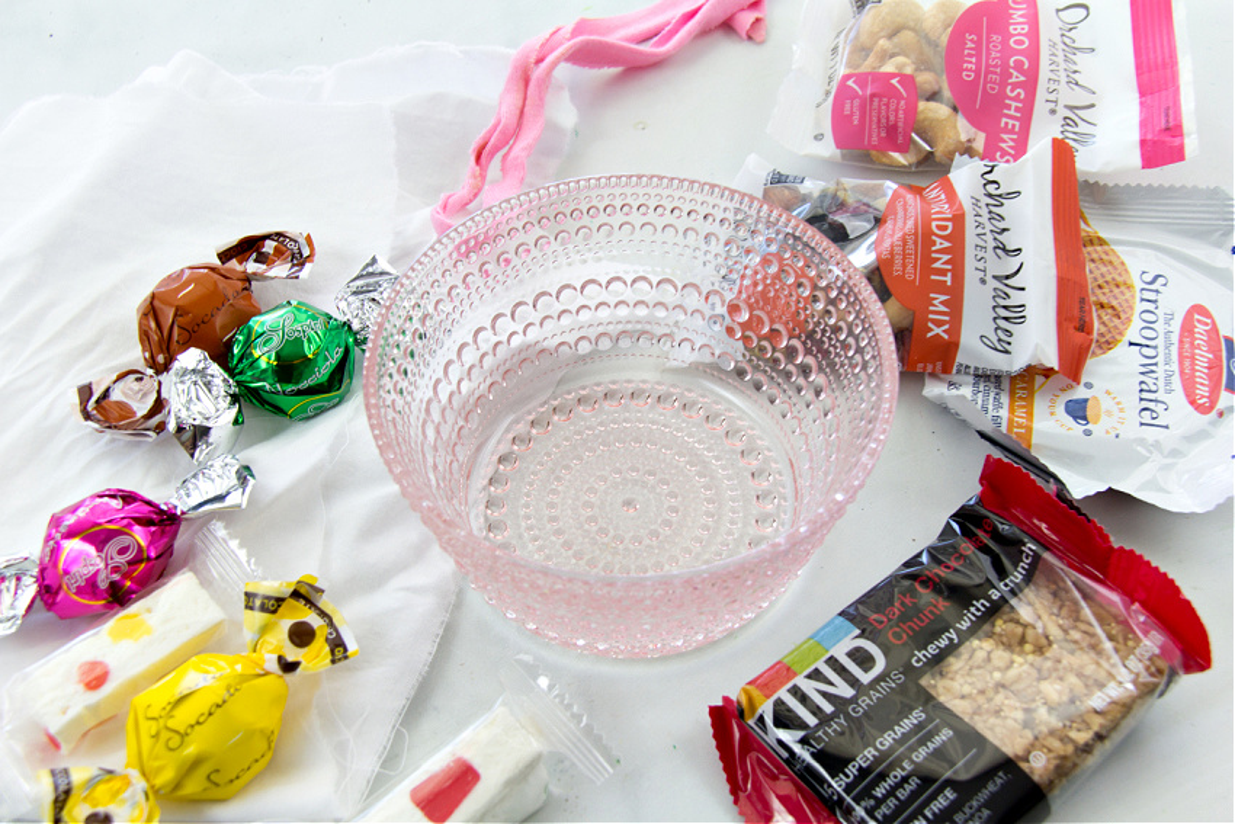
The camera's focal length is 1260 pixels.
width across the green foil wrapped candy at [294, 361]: 3 cm.
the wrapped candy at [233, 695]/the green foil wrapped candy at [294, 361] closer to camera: The wrapped candy.
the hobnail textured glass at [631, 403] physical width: 12 cm.
